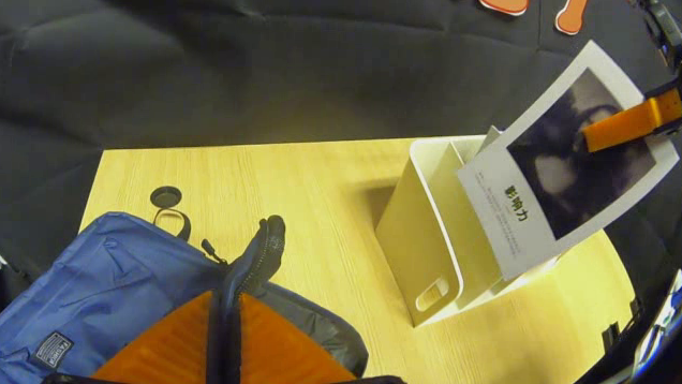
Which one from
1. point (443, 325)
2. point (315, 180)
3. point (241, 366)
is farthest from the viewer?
point (315, 180)

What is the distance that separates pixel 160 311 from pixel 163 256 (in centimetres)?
7.7

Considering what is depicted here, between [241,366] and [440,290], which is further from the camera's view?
[440,290]

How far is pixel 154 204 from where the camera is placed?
20.54 inches

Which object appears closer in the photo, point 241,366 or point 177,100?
point 241,366

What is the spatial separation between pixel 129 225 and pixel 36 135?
1.042ft

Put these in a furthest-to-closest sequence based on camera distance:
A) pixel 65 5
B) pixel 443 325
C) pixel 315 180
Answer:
pixel 315 180 → pixel 443 325 → pixel 65 5

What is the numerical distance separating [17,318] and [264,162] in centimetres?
51.5

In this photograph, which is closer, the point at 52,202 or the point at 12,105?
the point at 12,105

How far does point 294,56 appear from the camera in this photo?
0.50 meters

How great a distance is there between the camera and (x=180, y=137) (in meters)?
0.59

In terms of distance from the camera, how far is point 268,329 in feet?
0.37

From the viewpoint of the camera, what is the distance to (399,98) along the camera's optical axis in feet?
2.15

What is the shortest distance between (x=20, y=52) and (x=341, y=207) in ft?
1.97

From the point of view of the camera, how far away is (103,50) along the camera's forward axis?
369 mm

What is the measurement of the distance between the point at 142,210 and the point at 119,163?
143mm

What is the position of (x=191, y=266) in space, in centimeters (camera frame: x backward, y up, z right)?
(-36.8, -10.4, -16.8)

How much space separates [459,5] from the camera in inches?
19.21

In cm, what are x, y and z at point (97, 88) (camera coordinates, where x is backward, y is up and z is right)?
(-42.2, 18.8, -38.1)

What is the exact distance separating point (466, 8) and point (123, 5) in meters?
0.55

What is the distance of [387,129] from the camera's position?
729 mm

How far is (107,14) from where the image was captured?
1.066ft

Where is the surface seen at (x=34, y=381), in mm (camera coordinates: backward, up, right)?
(-187, -235, -260)
